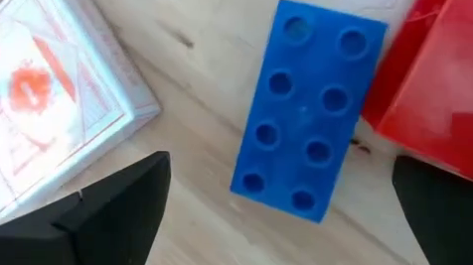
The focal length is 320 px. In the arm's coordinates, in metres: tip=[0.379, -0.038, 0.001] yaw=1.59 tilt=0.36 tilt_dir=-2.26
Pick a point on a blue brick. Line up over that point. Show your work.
Blue brick: at (311, 110)
Spot straight below the gripper: (284, 166)
Offset right in the image: about 0.010 m
Offset up in the image: about 0.021 m
Image right, in the arm's axes = (cos(yaw), sin(yaw)) = (cos(1.59), sin(1.59)) = (-0.019, 1.000)
Image up, in the arm's axes = (-sin(yaw), cos(yaw)) = (-1.000, -0.019)
Move = offset right * image right + offset up * image up = 0.010 * (-0.019, 1.000) + 0.021 * (-1.000, -0.019) = (-0.021, 0.010) m
Goal = tip + move = (0.379, -0.038) + (-0.021, 0.010) = (0.358, -0.028) m
Distance to move = sqrt((-0.021)^2 + 0.010^2) = 0.023 m
Lined up already (within 0.02 m)? 0.023 >= 0.02, so no
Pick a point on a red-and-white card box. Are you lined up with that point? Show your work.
Red-and-white card box: at (30, 101)
Spot straight below the gripper: (284, 166)
Offset right in the image: about -0.099 m
Offset up in the image: about 0.020 m
Image right, in the arm's axes = (cos(yaw), sin(yaw)) = (cos(1.59), sin(1.59)) = (-0.019, 1.000)
Image up, in the arm's axes = (-sin(yaw), cos(yaw)) = (-1.000, -0.019)
Move = offset right * image right + offset up * image up = -0.099 * (-0.019, 1.000) + 0.020 * (-1.000, -0.019) = (-0.018, -0.099) m
Goal = tip + move = (0.379, -0.038) + (-0.018, -0.099) = (0.361, -0.137) m
Distance to move = sqrt((-0.018)^2 + (-0.099)^2) = 0.101 m
Lined up (within 0.02 m)? 0.101 >= 0.02, so no
